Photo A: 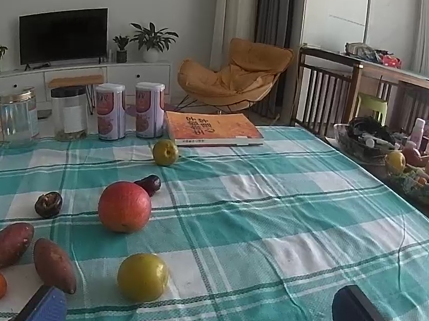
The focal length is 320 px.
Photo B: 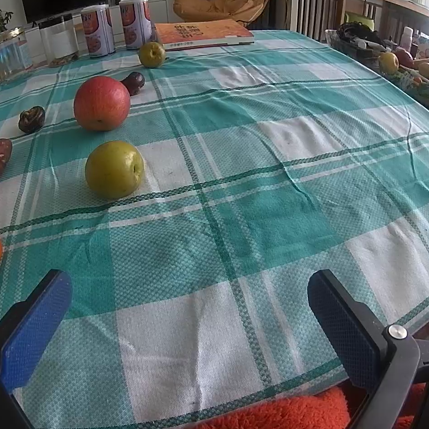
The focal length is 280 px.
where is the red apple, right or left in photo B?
left
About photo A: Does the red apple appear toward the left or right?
left
